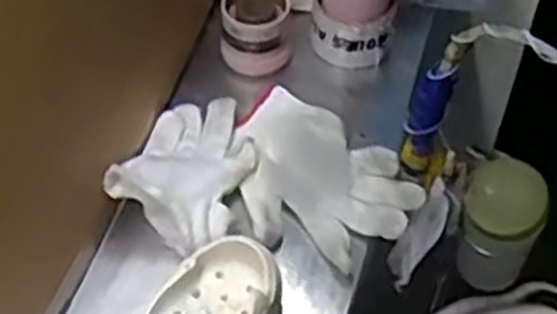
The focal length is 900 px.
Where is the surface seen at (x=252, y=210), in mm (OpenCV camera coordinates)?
(-22, 46, 769)

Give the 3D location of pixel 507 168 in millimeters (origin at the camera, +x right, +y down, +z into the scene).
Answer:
(213, 11, 844)

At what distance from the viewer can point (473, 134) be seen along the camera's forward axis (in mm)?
1352

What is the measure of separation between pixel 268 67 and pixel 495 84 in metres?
0.485

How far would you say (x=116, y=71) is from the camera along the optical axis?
88.8 centimetres

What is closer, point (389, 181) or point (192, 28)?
point (389, 181)

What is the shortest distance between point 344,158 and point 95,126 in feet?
0.918

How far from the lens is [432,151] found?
775mm

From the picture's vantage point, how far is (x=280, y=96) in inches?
32.61

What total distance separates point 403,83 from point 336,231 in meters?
0.303

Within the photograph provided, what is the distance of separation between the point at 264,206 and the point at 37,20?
0.284 metres

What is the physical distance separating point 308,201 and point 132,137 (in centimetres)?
24.6

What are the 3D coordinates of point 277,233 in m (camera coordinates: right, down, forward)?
(-0.001, 0.063, 0.755)

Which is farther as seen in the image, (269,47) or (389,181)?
(269,47)

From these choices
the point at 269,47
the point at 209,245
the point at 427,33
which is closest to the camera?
the point at 209,245

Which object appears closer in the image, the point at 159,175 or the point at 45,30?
the point at 159,175

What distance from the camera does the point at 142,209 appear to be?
770mm

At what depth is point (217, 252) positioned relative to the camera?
2.342 feet

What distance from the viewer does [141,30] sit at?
86.2 cm

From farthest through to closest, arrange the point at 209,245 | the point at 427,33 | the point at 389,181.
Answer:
the point at 427,33
the point at 389,181
the point at 209,245

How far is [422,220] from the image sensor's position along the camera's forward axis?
82.2 centimetres

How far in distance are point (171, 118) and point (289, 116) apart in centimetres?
10.9

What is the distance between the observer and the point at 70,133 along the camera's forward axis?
91.9cm
